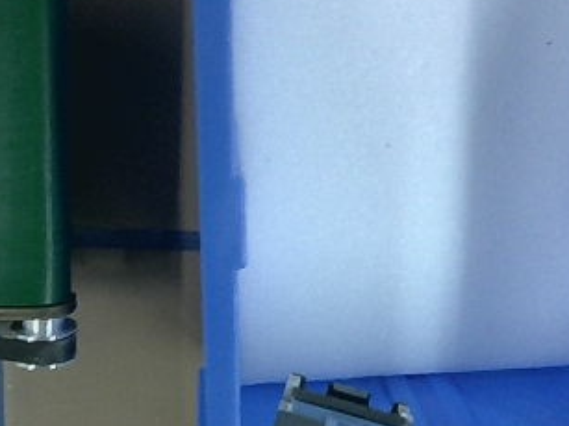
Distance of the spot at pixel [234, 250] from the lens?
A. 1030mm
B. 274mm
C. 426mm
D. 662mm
B.

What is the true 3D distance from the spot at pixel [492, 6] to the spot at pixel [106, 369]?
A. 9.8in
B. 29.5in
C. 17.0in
A.

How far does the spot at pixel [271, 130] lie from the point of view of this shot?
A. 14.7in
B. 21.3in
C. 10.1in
A.

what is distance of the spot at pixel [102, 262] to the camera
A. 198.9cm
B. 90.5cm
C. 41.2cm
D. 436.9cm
C.

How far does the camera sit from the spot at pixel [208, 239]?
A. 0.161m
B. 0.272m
B.

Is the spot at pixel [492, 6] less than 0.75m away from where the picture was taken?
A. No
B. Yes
B.

